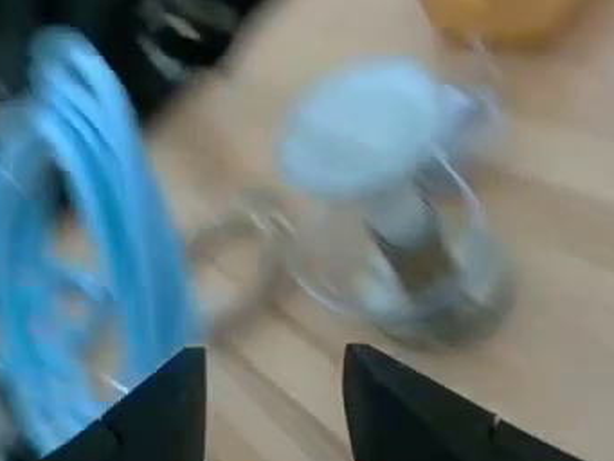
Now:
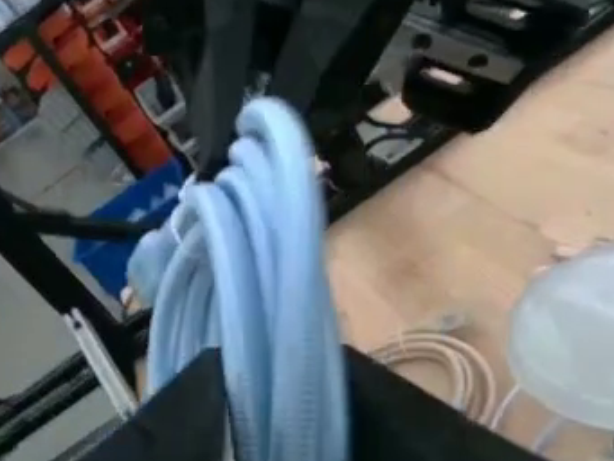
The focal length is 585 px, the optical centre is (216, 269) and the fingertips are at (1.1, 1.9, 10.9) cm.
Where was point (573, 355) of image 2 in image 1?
[316, 155]
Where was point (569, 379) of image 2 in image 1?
[314, 165]
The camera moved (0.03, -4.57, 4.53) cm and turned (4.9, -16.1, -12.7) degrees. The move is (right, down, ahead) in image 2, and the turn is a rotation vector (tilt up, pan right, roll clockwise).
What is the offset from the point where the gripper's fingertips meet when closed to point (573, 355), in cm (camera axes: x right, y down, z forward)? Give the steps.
Same point in image 1: (316, 155)
Lens distortion: small
With the camera's turn undone = (316, 155) rotated by (-4.9, 16.1, 12.7) degrees = (515, 244)
Disparity in y = 244 - 355 = -111 px
Pixels from centre = 244 - 269 = -25 px
Depth = (focal length * move down - pixels from centre * move ahead) / disparity = (585 * (-4.57) - (-25) * 4.53) / (-111) = (-2673.45 - (-113.25)) / (-111) = -2560.2 / (-111) = 23.1 cm
Right of the camera = (x - centre x) * depth / focal length = (573 - 216) * 23.1 / 585 = 14.1 cm
Down from the camera = (y - centre y) * depth / focal length = (355 - 269) * 23.1 / 585 = 3.4 cm
From the fingertips = (right, down, depth) - fingertips = (14.1, 3.4, 23.1) - (1.1, 1.9, 10.9) = (13.0, 1.5, 12.2) cm
Between the fingers? no
